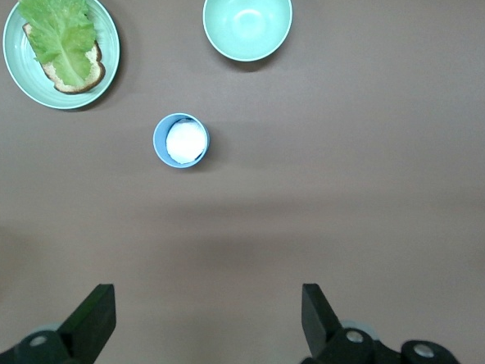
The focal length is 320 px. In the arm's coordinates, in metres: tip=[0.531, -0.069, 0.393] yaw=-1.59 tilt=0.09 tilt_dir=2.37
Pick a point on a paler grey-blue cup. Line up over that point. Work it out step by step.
Paler grey-blue cup: at (182, 140)
Where the gripper would land: (238, 170)
Offset right in the picture ~ -0.097 m
Offset up in the picture ~ 0.055 m
Picture right, in the arm's axes = (cos(yaw), sin(yaw)) = (cos(-1.59), sin(-1.59)) = (-0.019, -1.000)
Picture up, in the arm's axes = (-sin(yaw), cos(yaw)) = (1.000, -0.019)
Move = offset right * picture right + offset up * picture up = -0.097 * (-0.019, -1.000) + 0.055 * (1.000, -0.019) = (0.057, 0.096) m
New position = tip + move = (0.531, -0.069) + (0.057, 0.096) = (0.588, 0.027) m
Length of the move = sqrt(0.057**2 + 0.096**2) = 0.112 m
Lined up before moving (within 0.02 m)? 0.112 >= 0.02, so no
